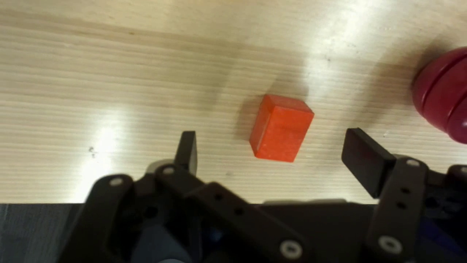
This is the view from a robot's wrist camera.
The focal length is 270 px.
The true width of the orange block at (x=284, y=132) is 0.04 meters.
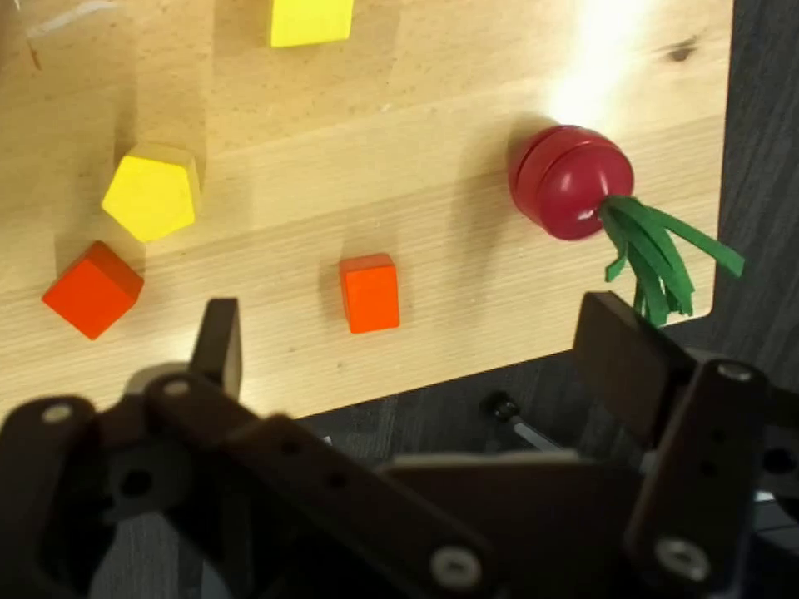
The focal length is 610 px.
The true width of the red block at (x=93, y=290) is 0.04 meters.
